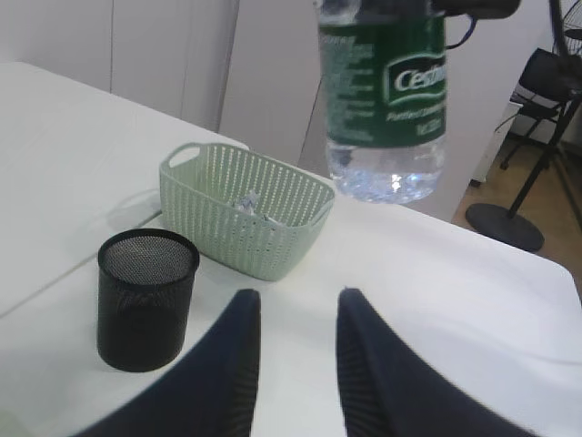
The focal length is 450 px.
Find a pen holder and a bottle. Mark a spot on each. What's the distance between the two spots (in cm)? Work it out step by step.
Pen holder: pixel (146, 295), depth: about 37.4 cm
Bottle: pixel (384, 101), depth: about 20.0 cm
Gap across the image: about 20.2 cm
Depth gap = 37.4 - 20.0 = 17.4 cm
Straight-line distance = sqrt(gap across the image^2 + depth gap^2) = sqrt(20.2^2 + 17.4^2) = 26.7 cm
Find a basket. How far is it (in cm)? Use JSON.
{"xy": [246, 219], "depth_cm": 51.8}
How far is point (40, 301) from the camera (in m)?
0.46
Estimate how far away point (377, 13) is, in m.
0.19
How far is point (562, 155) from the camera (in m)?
4.43
